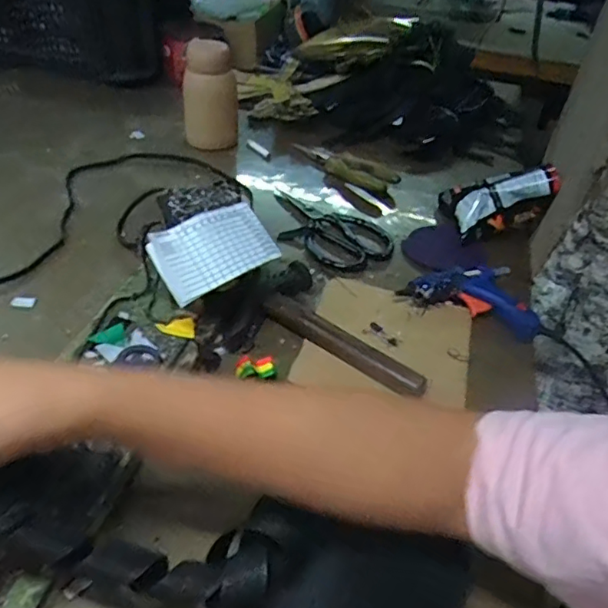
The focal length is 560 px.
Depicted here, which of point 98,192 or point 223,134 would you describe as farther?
point 223,134

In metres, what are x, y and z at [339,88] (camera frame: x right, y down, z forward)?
(0.058, -0.353, 0.923)

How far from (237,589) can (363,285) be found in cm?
35.9

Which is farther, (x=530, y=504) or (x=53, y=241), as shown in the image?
(x=53, y=241)

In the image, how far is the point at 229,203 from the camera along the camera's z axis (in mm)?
510

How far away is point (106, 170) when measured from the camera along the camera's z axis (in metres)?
0.74

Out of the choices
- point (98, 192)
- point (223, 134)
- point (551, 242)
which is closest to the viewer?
point (551, 242)

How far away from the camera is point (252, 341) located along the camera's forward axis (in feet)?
1.76

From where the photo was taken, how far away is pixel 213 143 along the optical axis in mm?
824

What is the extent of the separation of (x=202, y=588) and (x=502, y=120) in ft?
2.77

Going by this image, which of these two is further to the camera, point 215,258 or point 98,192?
point 98,192

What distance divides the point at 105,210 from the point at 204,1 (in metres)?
0.60

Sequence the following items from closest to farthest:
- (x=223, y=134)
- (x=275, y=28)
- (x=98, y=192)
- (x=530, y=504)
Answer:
1. (x=530, y=504)
2. (x=98, y=192)
3. (x=223, y=134)
4. (x=275, y=28)

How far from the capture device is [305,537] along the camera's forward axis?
35.9 cm

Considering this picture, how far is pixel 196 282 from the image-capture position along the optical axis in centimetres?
46.3

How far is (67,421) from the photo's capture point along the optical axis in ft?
0.83

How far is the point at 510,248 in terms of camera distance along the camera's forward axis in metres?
0.69

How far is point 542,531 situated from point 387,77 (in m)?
0.75

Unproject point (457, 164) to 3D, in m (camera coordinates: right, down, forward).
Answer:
(0.231, -0.209, 0.846)

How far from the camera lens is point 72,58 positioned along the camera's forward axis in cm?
96.6

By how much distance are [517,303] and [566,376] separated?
0.381 ft

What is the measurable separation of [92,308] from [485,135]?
0.65 metres

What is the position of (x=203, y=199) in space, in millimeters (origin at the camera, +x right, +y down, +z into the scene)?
(-88, -92, 497)
